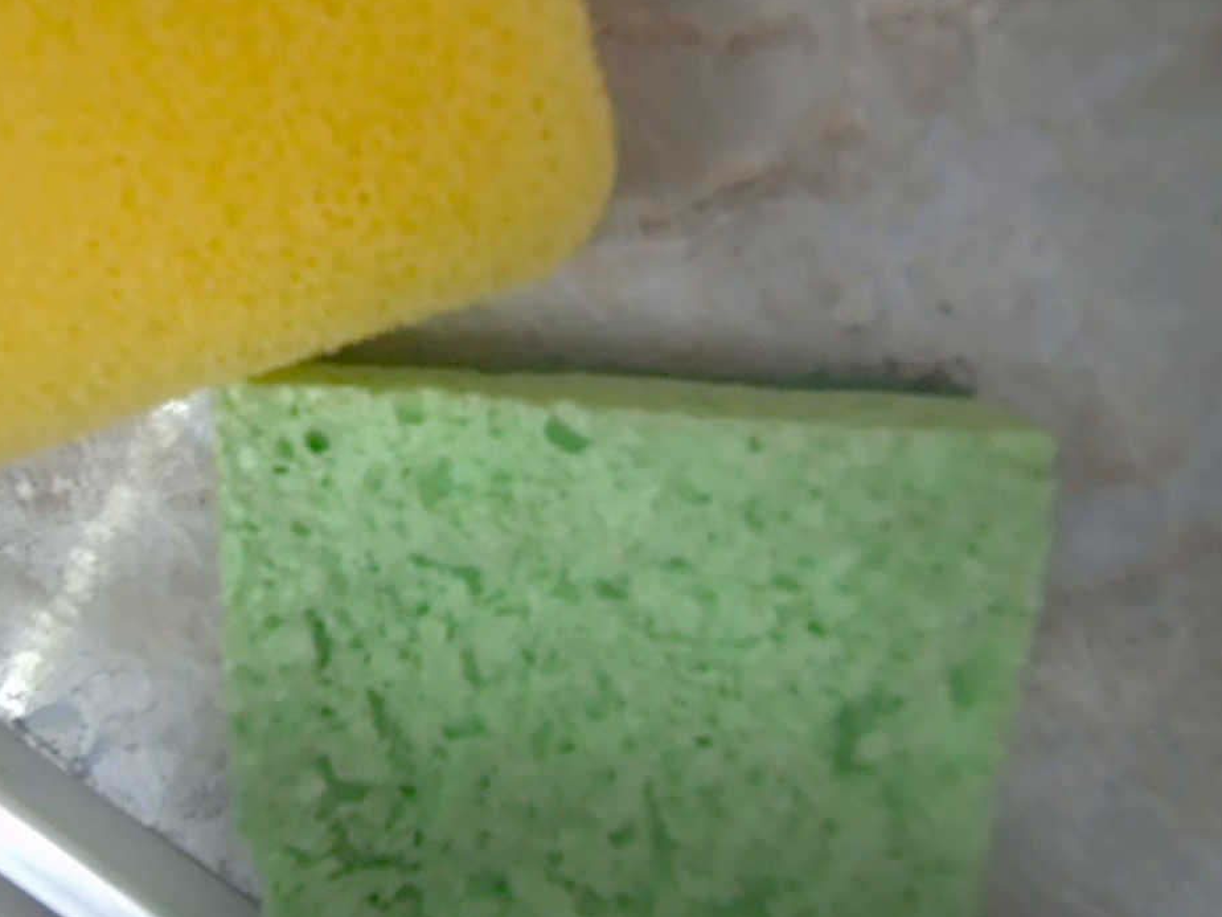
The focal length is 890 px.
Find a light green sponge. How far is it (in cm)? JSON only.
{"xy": [615, 748], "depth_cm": 8.2}
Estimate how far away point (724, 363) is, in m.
0.089
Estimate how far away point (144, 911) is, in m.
0.117
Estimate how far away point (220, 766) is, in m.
0.109
